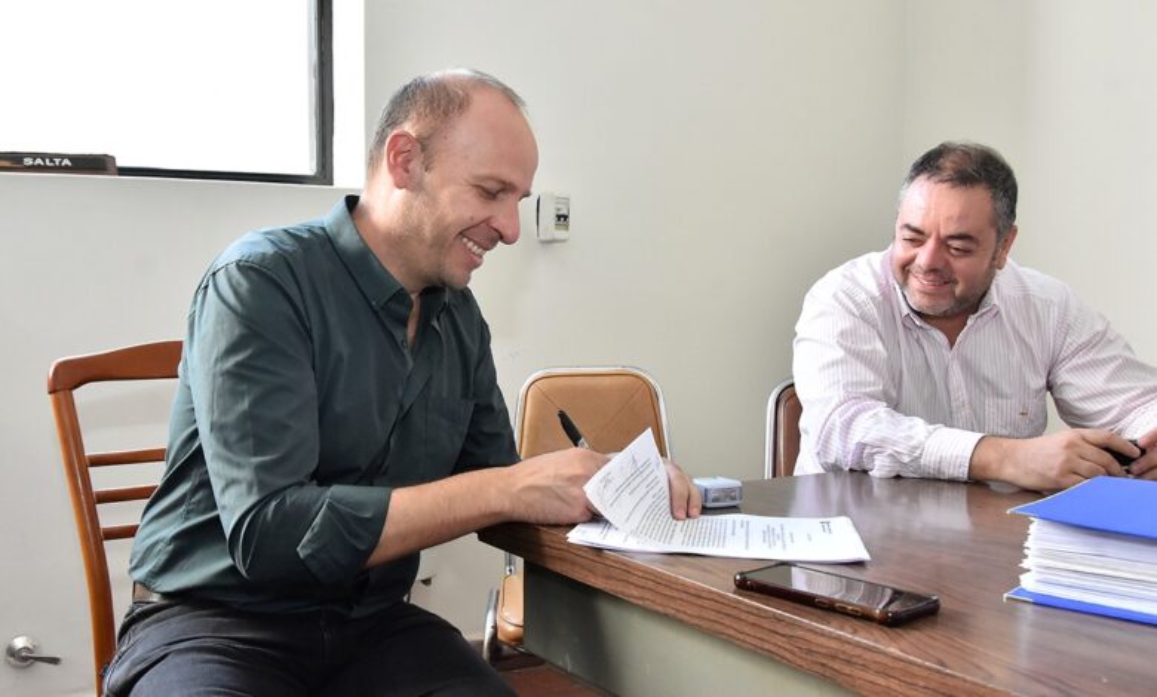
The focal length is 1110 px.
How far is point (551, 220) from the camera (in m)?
3.096
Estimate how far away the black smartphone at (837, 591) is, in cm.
105.6
